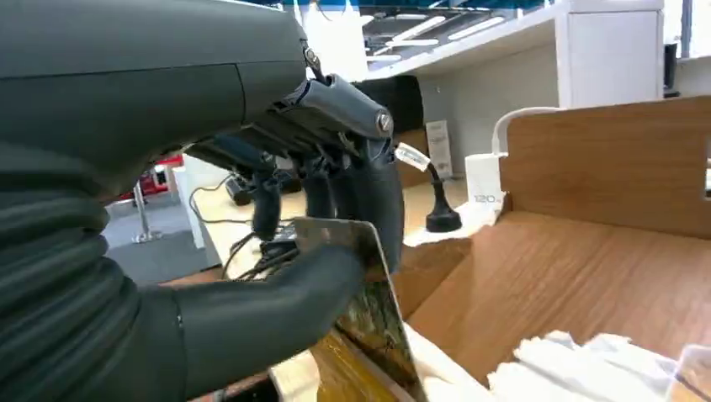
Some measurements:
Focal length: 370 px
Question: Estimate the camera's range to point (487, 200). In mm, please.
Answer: 420 mm.

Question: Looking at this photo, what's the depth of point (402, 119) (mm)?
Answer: 730 mm.

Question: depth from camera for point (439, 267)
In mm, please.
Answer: 213 mm.

